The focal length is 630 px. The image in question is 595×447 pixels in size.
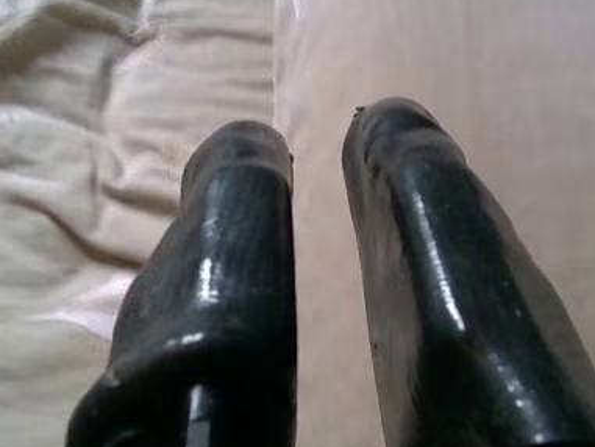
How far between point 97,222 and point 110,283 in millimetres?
40

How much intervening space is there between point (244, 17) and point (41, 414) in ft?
0.912

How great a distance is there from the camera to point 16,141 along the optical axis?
391mm

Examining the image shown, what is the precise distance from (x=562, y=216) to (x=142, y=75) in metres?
0.309

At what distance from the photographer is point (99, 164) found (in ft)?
1.232

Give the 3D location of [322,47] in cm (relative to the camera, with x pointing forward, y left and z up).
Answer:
(23.6, -1.0, 6.6)

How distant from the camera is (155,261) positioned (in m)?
0.078

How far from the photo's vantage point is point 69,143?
1.272ft

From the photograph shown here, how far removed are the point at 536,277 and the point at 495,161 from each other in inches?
5.01

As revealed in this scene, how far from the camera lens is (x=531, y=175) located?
0.187 meters

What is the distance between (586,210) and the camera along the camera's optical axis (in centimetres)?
18.1

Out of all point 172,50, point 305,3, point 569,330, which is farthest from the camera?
point 172,50

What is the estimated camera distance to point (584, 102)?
0.197m

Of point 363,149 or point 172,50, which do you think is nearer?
point 363,149

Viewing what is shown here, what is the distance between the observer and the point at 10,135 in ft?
1.292

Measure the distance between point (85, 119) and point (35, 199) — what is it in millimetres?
63

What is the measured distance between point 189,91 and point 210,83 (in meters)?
0.014

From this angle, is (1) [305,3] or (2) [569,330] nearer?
(2) [569,330]

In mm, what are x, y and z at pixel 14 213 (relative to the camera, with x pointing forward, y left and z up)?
(363, 162, 6)

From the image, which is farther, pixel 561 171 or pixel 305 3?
pixel 305 3

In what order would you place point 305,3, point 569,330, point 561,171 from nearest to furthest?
1. point 569,330
2. point 561,171
3. point 305,3

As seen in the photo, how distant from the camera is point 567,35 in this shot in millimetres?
212

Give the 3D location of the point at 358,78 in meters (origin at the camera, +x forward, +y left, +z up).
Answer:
(0.220, -0.022, 0.050)
